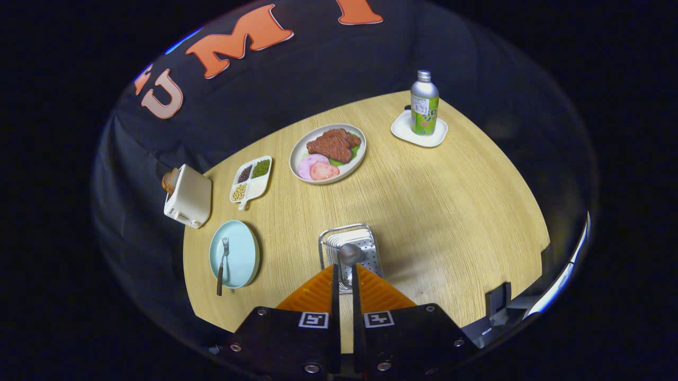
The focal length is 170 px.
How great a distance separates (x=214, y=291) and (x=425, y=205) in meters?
0.624

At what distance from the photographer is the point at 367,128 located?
452 millimetres

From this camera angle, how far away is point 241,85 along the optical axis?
0.442 metres

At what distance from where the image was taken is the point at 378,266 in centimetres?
26.5

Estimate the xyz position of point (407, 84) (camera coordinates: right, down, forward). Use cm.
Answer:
(26.5, -53.7, 53.4)

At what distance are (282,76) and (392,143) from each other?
50.1 centimetres

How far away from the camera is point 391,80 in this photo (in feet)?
1.716

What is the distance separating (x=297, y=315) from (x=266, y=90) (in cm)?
74.9

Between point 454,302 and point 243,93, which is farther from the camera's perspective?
point 243,93

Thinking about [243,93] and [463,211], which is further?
[243,93]

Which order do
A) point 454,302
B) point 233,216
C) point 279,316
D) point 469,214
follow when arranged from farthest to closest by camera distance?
point 233,216
point 469,214
point 454,302
point 279,316

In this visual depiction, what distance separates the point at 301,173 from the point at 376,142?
0.209 metres

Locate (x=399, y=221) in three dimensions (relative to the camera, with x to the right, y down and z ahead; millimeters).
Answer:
(103, 51, 304)

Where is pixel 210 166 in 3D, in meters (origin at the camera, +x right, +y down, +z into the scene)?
(-0.838, -0.221, 0.844)

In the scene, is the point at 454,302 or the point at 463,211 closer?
the point at 454,302

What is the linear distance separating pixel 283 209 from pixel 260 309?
34.9 cm

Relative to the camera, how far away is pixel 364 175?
0.373 m

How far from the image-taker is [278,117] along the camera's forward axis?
0.643 m

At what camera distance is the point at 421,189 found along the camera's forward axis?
0.320 meters

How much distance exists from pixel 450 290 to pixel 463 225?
138 millimetres

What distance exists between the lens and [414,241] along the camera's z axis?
0.914ft

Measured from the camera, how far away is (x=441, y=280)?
228 mm

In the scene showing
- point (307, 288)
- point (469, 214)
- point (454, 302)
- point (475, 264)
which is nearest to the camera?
point (307, 288)
